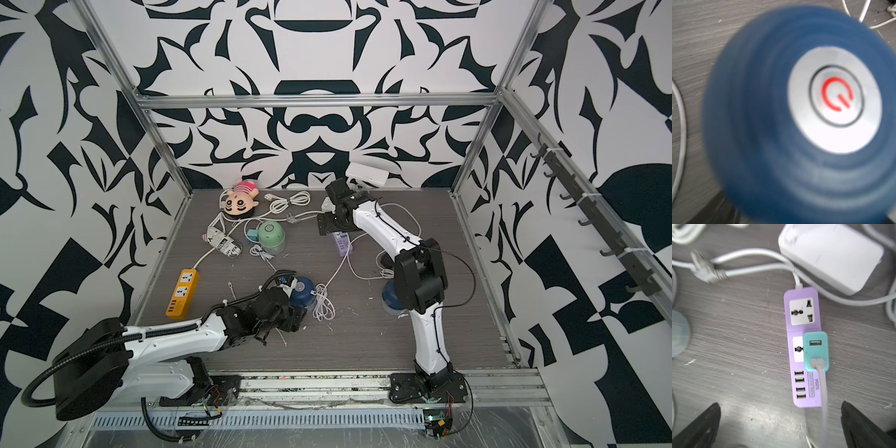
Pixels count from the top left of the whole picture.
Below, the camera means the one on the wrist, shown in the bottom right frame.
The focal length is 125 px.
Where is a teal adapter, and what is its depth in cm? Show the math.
Location: (816, 350)
Endpoints: (803, 352), (828, 351)
Apparent size = √((828 − 803)² + (352 − 351)²) = 25 px
Actual size ≈ 2.8 cm
Depth = focal length × actual size / apparent size = 125 × 2.8 / 25 = 14.0 cm
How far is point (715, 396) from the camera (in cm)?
23.3
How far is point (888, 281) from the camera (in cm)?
19.6
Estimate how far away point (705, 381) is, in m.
0.235
